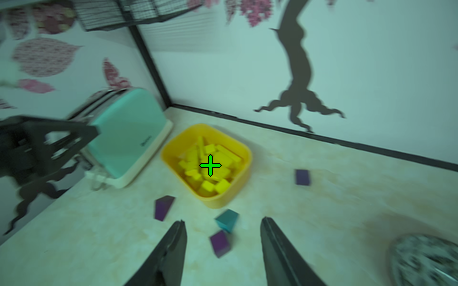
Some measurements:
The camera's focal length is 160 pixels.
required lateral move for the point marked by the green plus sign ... Left
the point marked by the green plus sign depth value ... 16.8 inches
